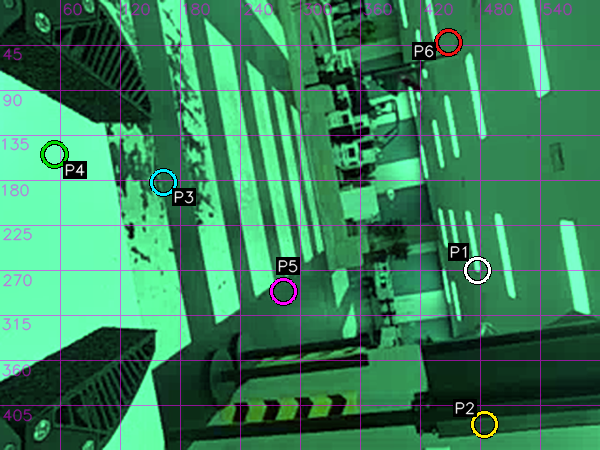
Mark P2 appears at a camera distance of 1.43m.
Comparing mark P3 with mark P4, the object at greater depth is mark P3.
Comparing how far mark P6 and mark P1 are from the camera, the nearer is mark P6.
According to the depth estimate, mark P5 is 4.03m from the camera.
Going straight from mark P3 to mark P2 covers 1.85m.
